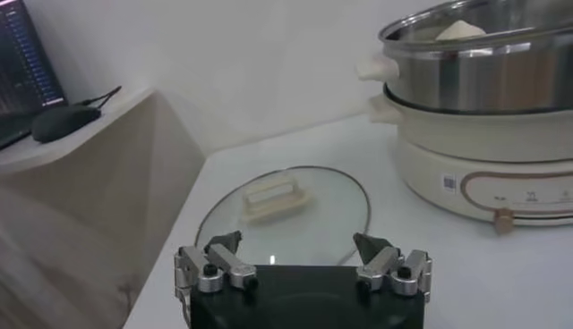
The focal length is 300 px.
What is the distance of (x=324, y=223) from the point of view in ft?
1.397

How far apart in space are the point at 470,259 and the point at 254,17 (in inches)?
22.51

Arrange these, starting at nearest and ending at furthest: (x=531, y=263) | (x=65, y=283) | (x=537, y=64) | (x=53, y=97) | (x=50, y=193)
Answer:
(x=537, y=64) → (x=531, y=263) → (x=53, y=97) → (x=50, y=193) → (x=65, y=283)

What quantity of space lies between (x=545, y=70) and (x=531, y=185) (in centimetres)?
12.3

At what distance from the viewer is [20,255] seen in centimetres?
85.4

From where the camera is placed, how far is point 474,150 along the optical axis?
311 millimetres

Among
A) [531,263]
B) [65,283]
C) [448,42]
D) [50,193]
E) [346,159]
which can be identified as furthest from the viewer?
[65,283]

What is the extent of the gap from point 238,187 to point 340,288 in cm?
44.7

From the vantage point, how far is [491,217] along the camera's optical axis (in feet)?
1.106

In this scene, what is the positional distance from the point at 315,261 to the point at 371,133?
13.39 inches

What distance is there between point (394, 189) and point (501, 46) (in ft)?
0.815

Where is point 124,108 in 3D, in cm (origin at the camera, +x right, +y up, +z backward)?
(-31.2, 10.9, -55.7)

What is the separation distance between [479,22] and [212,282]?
0.520 m

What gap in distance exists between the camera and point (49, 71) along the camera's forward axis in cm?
62.5

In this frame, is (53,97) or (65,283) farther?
(65,283)

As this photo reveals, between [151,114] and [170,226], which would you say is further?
[170,226]

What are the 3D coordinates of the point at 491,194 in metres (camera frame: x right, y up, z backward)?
(0.226, -0.031, -0.323)

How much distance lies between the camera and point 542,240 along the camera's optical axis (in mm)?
314

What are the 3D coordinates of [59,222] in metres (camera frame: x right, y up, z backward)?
(-0.679, -0.167, -0.866)

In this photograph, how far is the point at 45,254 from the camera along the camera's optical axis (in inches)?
36.64

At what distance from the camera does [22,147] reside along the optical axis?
1.511 ft

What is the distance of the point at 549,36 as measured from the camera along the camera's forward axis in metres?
0.227

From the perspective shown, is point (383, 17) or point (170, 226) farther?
point (170, 226)
